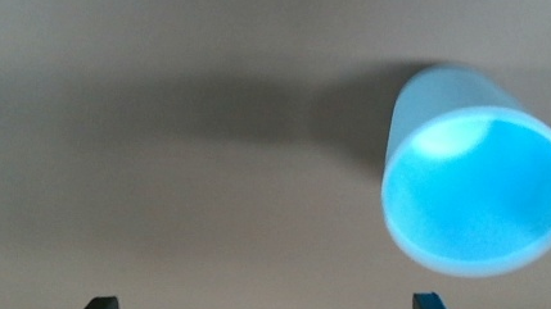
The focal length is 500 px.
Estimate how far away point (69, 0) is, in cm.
26.8
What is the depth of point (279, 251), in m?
0.326
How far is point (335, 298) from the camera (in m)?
0.338
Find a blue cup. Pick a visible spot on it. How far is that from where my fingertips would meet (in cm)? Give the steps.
Where the fingertips would meet: pixel (268, 300), depth ~ 16.4 cm
Blue cup: pixel (479, 189), depth ~ 26.0 cm
Ahead = object depth - fingertip depth = 26.0 - 16.4 = 9.6 cm
Right of the fingertips ~ 10.4 cm
Down from the fingertips ~ -2.3 cm
Total distance = sqrt(ahead**2 + right**2 + down**2) = sqrt(9.6**2 + 10.4**2 + (-2.3)**2) = 14.3 cm
